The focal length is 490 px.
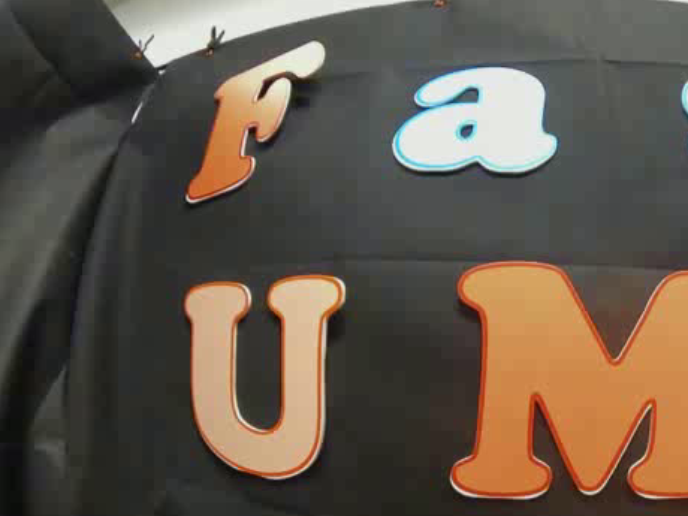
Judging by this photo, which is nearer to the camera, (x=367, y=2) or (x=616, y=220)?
(x=616, y=220)

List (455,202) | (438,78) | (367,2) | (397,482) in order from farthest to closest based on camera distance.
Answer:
(367,2) > (438,78) > (455,202) > (397,482)

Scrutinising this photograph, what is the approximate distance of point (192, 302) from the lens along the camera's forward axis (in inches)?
30.12

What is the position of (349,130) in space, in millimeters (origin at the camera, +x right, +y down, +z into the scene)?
(-4, -230, 754)

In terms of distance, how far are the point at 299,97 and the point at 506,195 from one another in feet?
1.45

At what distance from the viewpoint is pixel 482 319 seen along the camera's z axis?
1.831ft

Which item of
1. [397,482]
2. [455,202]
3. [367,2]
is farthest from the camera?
[367,2]

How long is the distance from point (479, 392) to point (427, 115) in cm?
46.3

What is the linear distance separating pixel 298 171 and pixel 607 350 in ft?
1.80

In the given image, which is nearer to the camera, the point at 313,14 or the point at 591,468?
the point at 591,468

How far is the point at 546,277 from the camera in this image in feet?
1.77

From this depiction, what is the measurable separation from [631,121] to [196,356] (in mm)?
769

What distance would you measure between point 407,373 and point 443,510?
0.672 ft

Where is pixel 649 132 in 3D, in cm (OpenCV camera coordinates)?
(41.1, -22.8, 56.8)

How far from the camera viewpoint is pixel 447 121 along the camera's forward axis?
26.85 inches

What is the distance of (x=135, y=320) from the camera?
841mm

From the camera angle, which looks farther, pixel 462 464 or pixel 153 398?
pixel 153 398

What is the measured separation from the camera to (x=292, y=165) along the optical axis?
2.539 ft

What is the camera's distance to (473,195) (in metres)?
0.62

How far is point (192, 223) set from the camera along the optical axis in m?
0.85

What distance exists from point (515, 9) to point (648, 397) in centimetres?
77.8

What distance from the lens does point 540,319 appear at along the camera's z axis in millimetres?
525

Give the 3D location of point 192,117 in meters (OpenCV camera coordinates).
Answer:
(-0.350, -0.347, 0.973)
